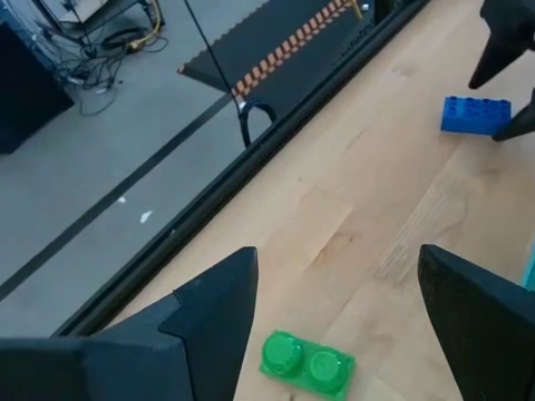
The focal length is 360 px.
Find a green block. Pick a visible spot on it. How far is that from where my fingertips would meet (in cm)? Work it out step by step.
Where the fingertips would meet: at (338, 267), depth ≈ 11.0 cm
Green block: at (307, 362), depth ≈ 24.7 cm
Ahead = object depth − fingertip depth = 24.7 − 11.0 = 13.7 cm
Right of the fingertips ≈ -0.9 cm
Down from the fingertips ≈ 9.0 cm
Straight-line distance = √(ahead² + right² + down²) = √(13.7² + (-0.9)² + 9.0²) = 16.4 cm
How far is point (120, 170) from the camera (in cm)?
164.5
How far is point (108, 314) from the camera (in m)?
0.31
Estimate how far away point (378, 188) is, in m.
0.35
